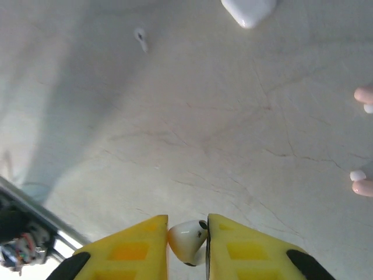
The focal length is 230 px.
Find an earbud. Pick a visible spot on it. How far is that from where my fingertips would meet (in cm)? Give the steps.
Where the fingertips would meet: at (187, 227), depth ~ 9.3 cm
Earbud: at (187, 237), depth ~ 8.6 cm
Ahead = object depth - fingertip depth = 8.6 - 9.3 = -0.7 cm
Right of the fingertips ~ 0.0 cm
Down from the fingertips ~ 0.2 cm
Total distance = sqrt(ahead**2 + right**2 + down**2) = sqrt((-0.7)**2 + 0.0**2 + 0.2**2) = 0.7 cm
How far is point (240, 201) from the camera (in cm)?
26.8
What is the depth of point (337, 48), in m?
0.227
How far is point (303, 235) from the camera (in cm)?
24.1
